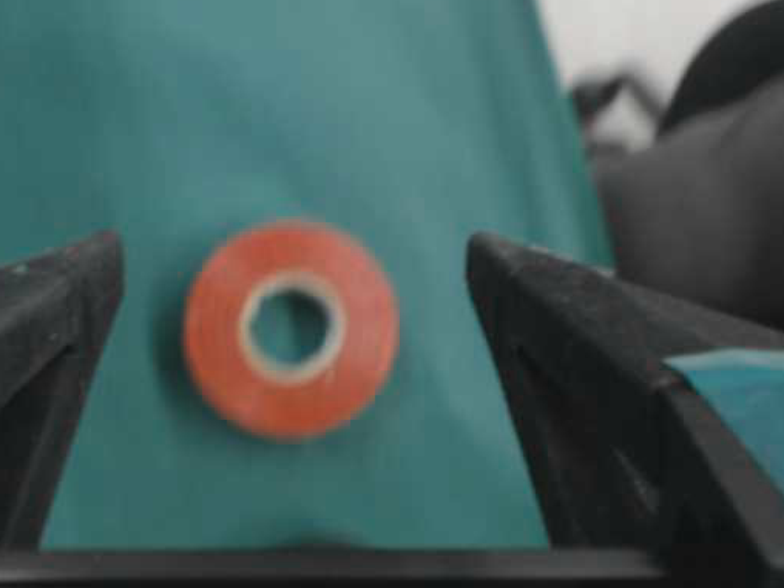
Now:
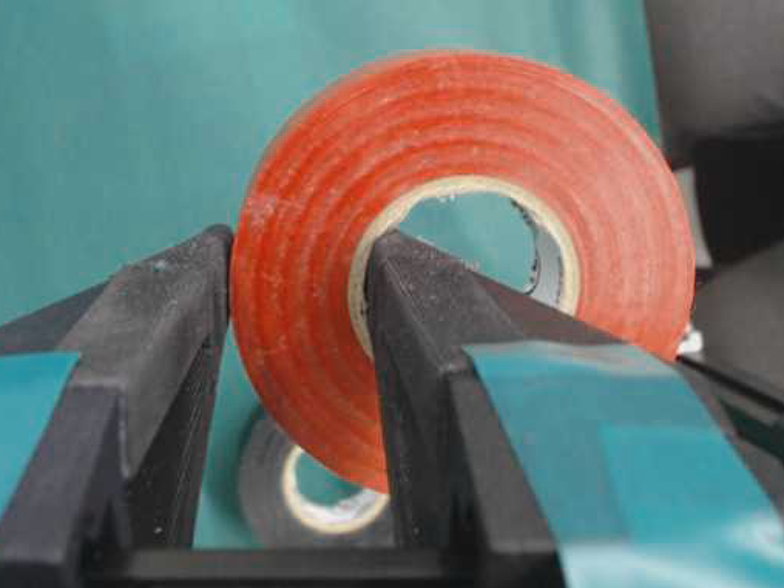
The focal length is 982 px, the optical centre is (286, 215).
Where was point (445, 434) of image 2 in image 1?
on the gripper
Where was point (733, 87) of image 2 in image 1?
[681, 282]
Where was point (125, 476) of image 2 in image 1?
on the gripper
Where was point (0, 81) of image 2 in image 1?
[3, 258]
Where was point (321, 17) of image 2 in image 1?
[306, 202]
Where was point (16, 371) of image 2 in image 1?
on the gripper
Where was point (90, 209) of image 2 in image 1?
hidden
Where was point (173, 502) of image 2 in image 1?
on the gripper
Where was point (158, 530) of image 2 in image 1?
on the gripper
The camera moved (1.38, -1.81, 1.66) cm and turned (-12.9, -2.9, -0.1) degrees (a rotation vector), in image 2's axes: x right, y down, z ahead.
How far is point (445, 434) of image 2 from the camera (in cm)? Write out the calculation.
Match in image 1: it moves with the camera, so can't triangulate
Estimated depth ≈ 8.8 cm
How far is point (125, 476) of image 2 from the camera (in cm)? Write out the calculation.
Match in image 1: it moves with the camera, so can't triangulate
Estimated depth ≈ 9.1 cm
